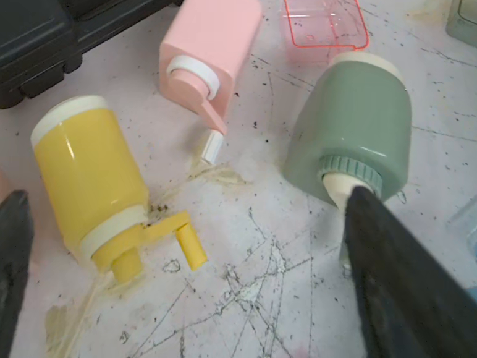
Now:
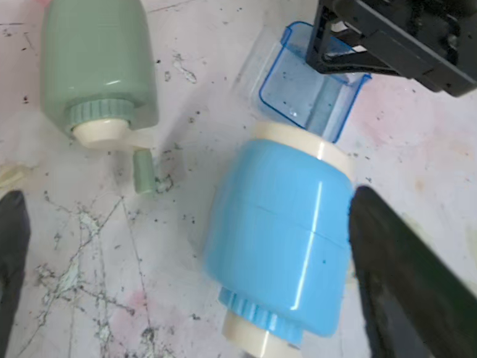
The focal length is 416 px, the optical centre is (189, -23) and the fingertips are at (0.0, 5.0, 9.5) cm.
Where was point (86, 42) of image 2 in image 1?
[366, 111]
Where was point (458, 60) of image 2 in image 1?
out of view
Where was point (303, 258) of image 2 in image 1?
out of view
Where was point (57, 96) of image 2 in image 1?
[327, 140]
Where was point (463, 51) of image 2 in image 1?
out of view
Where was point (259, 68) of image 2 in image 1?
[474, 224]
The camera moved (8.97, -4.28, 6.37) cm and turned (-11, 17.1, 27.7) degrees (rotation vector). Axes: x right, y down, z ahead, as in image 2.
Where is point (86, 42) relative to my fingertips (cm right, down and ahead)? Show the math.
Match in image 1: (366, 111)
Lens distortion: small
Corrected for the turn = (366, 111) rotated by (11, -17.1, -27.7) degrees = (252, -36)
Disparity in x = 252 − 86 = 166 px
Pixels from centre = 252 − 189 = 63 px
Depth = (focal length × move right − pixels from centre × move ahead) / disparity = (416 × 8.97 − 63 × 6.37) / 166 = (3731.52 − 401.31) / 166 = 3330.21 / 166 = 20.1 cm
Right of the camera ≈ -4.9 cm
Down from the camera ≈ 3.0 cm
From the fingertips = (right, down, depth) − fingertips = (-4.9, 3.0, 20.1) − (0.0, 5.0, 9.5) = (-4.9, -2.0, 10.6) cm
Would closing now pinch that exact spot? no
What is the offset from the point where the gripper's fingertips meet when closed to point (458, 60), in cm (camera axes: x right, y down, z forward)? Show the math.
Match in image 1: out of view, so can't triangulate
Estimated depth ≈ 17.1 cm
Right of the camera ≈ 11.1 cm
Down from the camera ≈ 3.2 cm
From the fingertips = (right, down, depth) − fingertips = (11.1, 3.2, 17.1) − (0.0, 5.0, 9.5) = (11.1, -1.8, 7.6) cm
Would closing now pinch that exact spot? no
